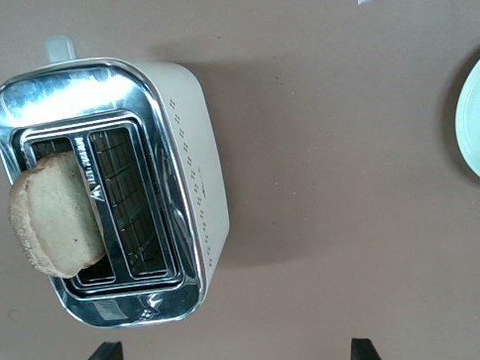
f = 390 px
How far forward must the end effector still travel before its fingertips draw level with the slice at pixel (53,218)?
It's 158 mm.

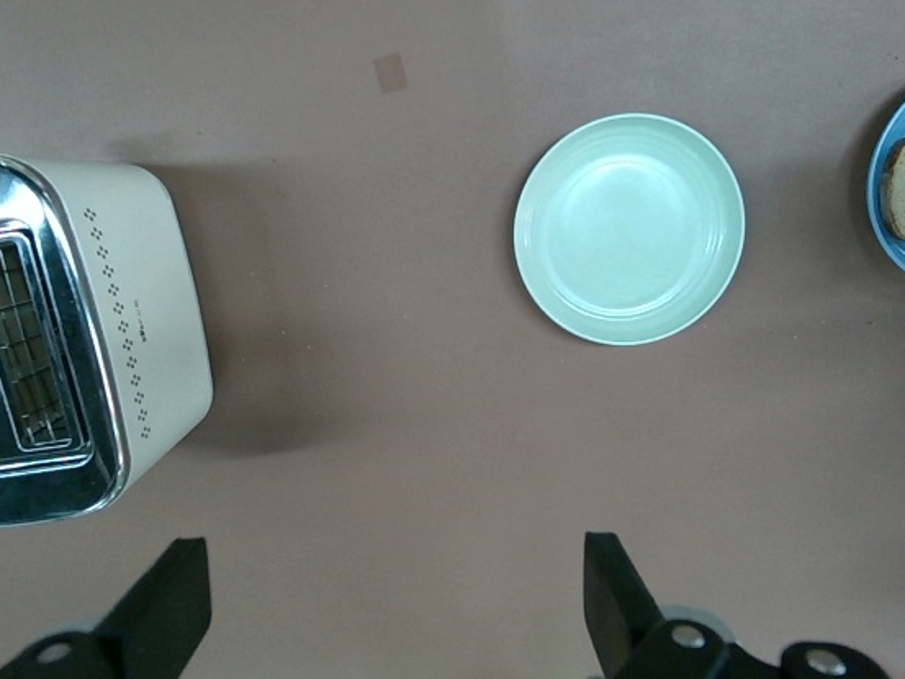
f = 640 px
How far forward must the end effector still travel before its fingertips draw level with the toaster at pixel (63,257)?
It's 244 mm.

